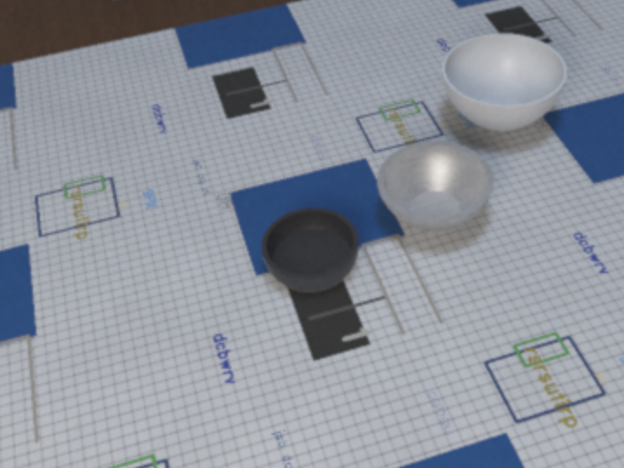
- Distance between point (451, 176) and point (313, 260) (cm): 13.3 cm
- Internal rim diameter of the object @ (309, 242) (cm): 6.5 cm
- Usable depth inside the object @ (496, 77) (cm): 4.6 cm
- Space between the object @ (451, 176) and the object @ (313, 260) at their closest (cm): 2.9 cm
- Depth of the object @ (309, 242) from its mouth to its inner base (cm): 1.7 cm
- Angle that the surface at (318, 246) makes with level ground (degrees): 0 degrees
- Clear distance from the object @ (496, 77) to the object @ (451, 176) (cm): 3.8 cm
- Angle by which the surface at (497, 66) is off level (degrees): 56 degrees
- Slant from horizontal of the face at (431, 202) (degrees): 0 degrees
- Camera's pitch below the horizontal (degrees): 46 degrees
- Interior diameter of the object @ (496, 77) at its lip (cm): 9.9 cm
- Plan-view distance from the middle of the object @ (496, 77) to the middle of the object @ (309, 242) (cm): 22.9 cm
